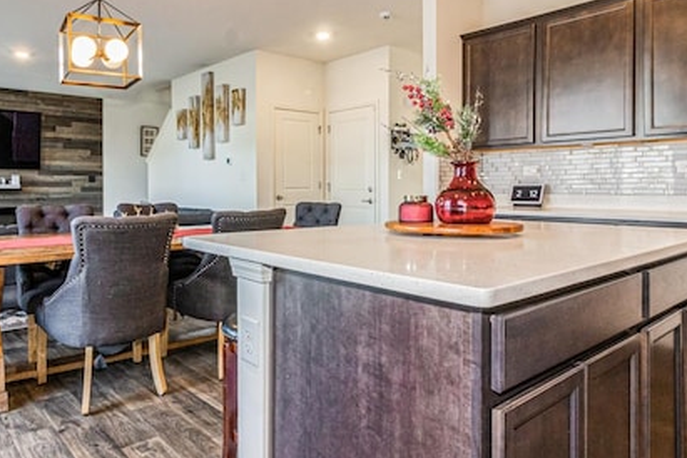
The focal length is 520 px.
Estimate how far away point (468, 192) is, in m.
1.762
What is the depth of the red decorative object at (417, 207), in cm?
181.9
